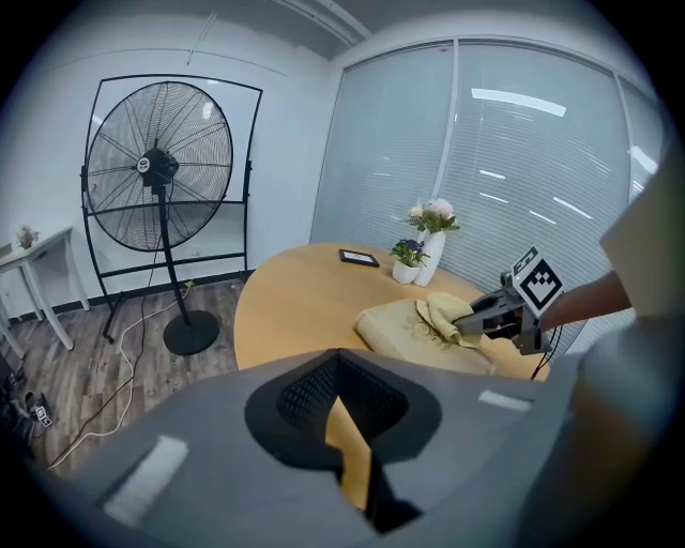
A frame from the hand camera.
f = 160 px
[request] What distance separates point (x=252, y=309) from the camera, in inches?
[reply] Somewhere near 10.8 inches.
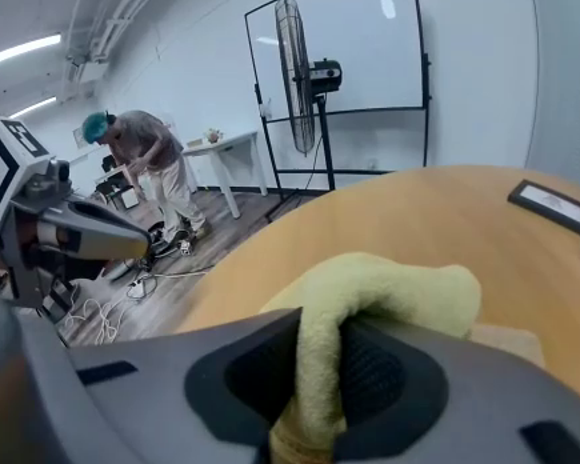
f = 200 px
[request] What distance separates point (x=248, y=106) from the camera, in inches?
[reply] Somewhere near 70.8 inches.
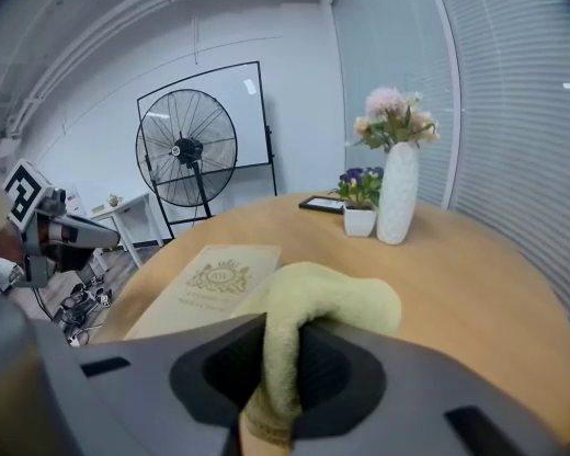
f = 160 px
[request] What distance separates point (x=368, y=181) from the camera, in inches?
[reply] Somewhere near 12.2 inches.
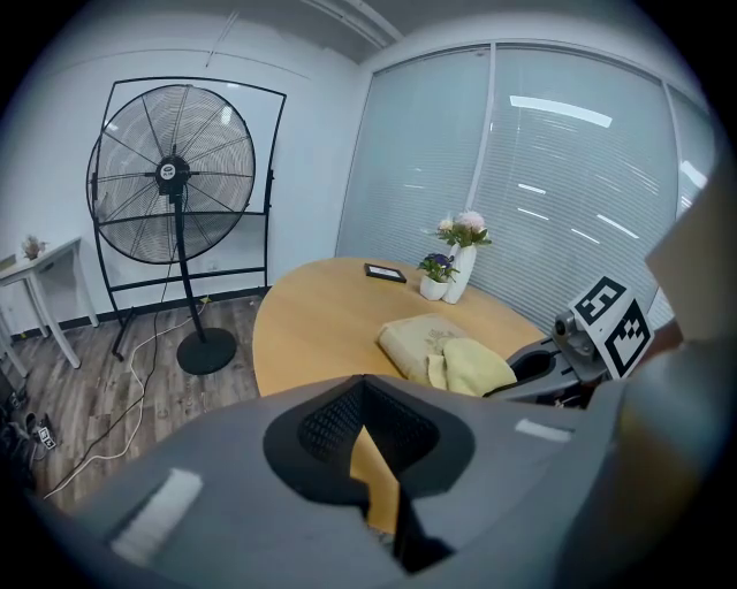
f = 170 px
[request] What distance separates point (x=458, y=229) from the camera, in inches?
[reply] Somewhere near 19.0 inches.
